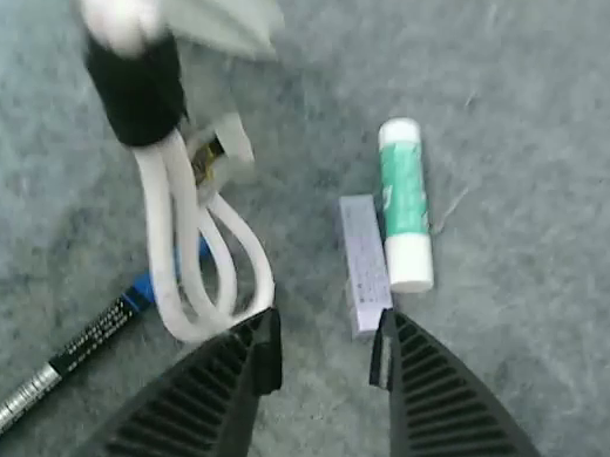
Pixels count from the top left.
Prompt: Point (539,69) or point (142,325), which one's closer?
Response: point (142,325)

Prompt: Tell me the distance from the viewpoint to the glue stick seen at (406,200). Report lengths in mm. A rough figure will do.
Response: 225 millimetres

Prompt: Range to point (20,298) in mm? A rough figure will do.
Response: 215 millimetres

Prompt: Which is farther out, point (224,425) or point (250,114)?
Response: point (250,114)

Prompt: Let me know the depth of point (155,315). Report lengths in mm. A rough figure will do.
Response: 218 millimetres

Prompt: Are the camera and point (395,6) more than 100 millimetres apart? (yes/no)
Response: yes

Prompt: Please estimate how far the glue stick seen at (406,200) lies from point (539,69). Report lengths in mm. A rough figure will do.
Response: 118 millimetres

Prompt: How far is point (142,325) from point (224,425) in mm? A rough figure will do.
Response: 135 millimetres

